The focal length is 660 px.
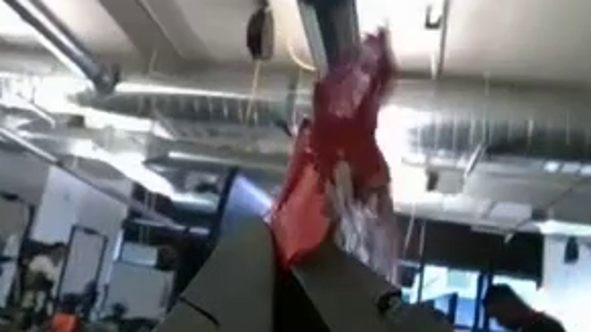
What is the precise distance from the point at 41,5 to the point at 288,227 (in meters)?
3.747

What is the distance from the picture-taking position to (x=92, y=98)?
4064mm

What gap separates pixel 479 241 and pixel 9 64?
11.096 ft

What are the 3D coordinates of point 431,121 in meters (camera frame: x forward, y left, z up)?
(3.741, -0.727, 0.249)

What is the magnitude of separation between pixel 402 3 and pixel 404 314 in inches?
126.37

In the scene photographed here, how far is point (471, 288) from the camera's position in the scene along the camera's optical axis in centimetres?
463.0

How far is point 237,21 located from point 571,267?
289.7cm

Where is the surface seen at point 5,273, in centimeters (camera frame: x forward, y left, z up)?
(430.0, 197.6, -73.8)

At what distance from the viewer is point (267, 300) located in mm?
76

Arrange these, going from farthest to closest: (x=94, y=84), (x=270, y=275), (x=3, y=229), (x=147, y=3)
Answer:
(x=3, y=229) → (x=94, y=84) → (x=147, y=3) → (x=270, y=275)

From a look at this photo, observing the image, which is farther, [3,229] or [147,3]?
[3,229]

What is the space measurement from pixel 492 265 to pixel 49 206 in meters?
3.112

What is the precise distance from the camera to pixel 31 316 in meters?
4.244

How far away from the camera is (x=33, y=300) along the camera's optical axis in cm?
430.3

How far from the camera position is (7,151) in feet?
15.396

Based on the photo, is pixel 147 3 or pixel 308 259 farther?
pixel 147 3

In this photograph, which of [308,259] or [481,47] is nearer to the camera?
[308,259]

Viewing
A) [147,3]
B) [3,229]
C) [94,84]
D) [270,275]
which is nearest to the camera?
[270,275]

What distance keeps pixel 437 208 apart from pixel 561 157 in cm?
107.2

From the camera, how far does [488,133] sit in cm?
371.9

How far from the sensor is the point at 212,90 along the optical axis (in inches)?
151.86

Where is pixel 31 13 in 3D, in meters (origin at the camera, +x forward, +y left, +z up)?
(3.378, 1.421, 0.822)

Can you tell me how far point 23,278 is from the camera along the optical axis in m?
4.332
